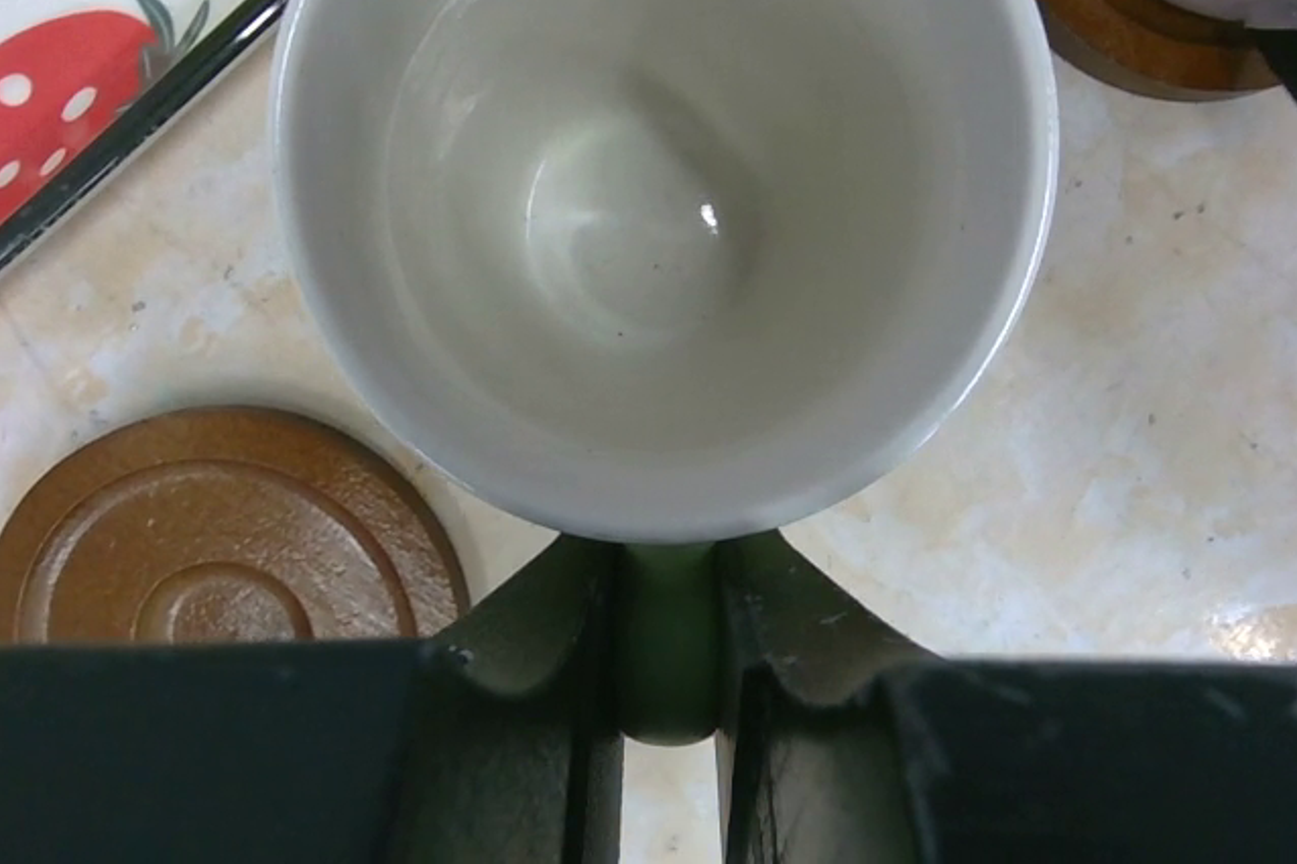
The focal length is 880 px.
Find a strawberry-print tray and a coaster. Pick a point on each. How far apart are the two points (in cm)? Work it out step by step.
Strawberry-print tray: at (27, 19), depth ≈ 18.9 cm
Coaster: at (224, 527), depth ≈ 19.6 cm
Difference in the image plane ≈ 11.8 cm
Depth difference = 19.6 - 18.9 = 0.7 cm
Total distance = √(difference in the image plane² + depth difference²) = √(11.8² + 0.7²) = 11.8 cm
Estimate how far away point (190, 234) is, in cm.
19.8
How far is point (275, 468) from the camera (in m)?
0.19
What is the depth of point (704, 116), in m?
0.12
